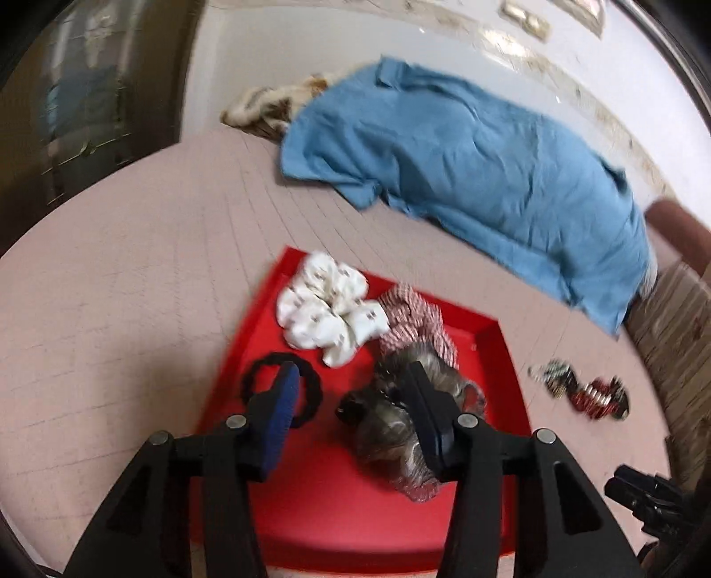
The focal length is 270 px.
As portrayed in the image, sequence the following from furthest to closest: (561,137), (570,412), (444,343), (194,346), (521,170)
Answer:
1. (561,137)
2. (521,170)
3. (570,412)
4. (444,343)
5. (194,346)

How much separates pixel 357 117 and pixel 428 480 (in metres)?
0.57

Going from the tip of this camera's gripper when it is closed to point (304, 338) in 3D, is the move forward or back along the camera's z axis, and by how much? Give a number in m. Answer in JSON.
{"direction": "forward", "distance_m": 0.055}

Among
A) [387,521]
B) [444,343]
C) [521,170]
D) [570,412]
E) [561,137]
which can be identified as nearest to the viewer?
[387,521]

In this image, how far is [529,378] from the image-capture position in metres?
0.27

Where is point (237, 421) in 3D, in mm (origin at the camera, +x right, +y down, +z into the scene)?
(-36, 38, 74)

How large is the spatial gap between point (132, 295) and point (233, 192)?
9.06 inches

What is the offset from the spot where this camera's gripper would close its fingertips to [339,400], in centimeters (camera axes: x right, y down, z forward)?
(-0.9, 3.6, 4.9)

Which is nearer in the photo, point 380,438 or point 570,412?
point 380,438

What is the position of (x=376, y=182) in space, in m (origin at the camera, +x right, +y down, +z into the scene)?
(0.043, -0.213, 0.469)

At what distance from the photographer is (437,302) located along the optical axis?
260 millimetres

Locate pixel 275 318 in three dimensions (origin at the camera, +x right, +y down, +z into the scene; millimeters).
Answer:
(-62, 16, 212)

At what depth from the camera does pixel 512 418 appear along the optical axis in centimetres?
19.3

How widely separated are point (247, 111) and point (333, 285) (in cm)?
58.5

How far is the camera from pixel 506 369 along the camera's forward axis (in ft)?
0.74

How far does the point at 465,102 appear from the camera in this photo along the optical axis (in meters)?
0.53

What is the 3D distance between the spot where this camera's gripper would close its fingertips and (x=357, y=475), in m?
0.07

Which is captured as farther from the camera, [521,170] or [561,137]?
[561,137]

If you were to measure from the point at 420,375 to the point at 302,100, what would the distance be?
623mm

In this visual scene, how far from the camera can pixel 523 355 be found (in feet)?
0.97

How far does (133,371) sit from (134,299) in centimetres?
7.2

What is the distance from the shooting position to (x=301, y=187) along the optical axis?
42.1 cm

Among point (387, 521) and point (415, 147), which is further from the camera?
point (415, 147)

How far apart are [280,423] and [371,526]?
10.4 cm

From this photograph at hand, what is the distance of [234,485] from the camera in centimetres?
5.0

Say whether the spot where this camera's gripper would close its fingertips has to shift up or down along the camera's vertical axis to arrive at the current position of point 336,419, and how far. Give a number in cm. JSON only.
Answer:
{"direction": "down", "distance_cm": 4.5}

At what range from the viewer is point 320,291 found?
8.51 inches
